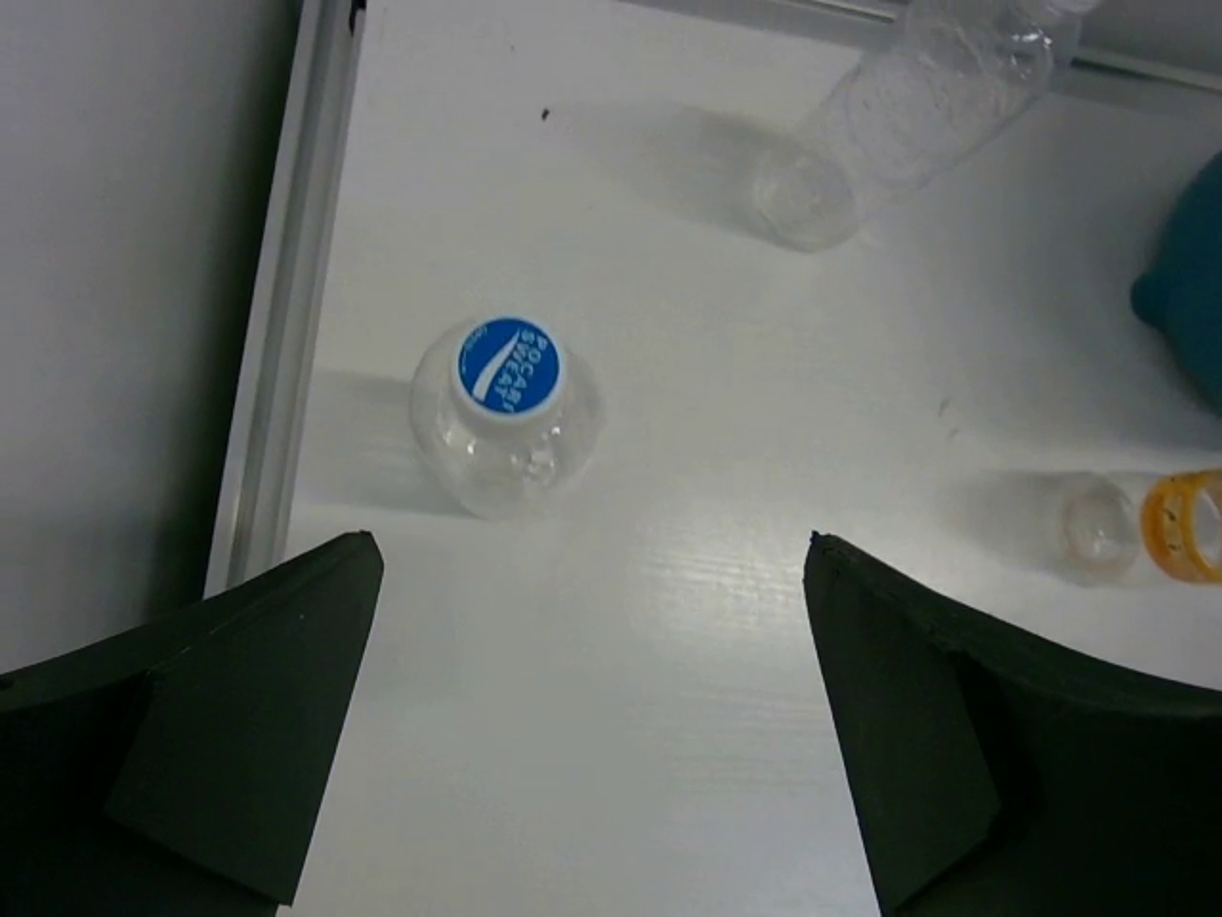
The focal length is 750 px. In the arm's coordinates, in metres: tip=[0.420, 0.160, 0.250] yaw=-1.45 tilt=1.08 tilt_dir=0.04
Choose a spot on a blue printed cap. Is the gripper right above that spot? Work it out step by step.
Blue printed cap: pixel (506, 363)
Going straight down, the gripper lands at: (540, 590)
Error right in the picture ≈ -0.016 m
Error up in the picture ≈ 0.048 m
Picture right, in the arm's axes = (cos(yaw), sin(yaw)) = (cos(-1.45), sin(-1.45)) = (0.121, -0.993)
Picture up, in the arm's axes = (-sin(yaw), cos(yaw)) = (0.993, 0.121)
Move = error right × picture right + error up × picture up = -0.016 × (0.121, -0.993) + 0.048 × (0.993, 0.121) = (0.046, 0.022) m
Goal = tip + move = (0.420, 0.160) + (0.046, 0.022) = (0.466, 0.182) m
Length of the move = √(0.046² + 0.022²) = 0.051 m
Lined up (within 0.02 m)? 0.051 ≥ 0.02, so no
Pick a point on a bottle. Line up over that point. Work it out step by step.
Bottle: pixel (965, 65)
Going straight down, the gripper lands at: (540, 590)
Error right in the picture ≈ 0.153 m
Error up in the picture ≈ 0.188 m
Picture right, in the arm's axes = (cos(yaw), sin(yaw)) = (cos(-1.45), sin(-1.45)) = (0.121, -0.993)
Picture up, in the arm's axes = (-sin(yaw), cos(yaw)) = (0.993, 0.121)
Move = error right × picture right + error up × picture up = 0.153 × (0.121, -0.993) + 0.188 × (0.993, 0.121) = (0.205, -0.129) m
Goal = tip + move = (0.420, 0.160) + (0.205, -0.129) = (0.625, 0.031) m
Length of the move = √(0.205² + (-0.129)²) = 0.242 m
Lined up before moving (within 0.02 m)? 0.242 ≥ 0.02, so no
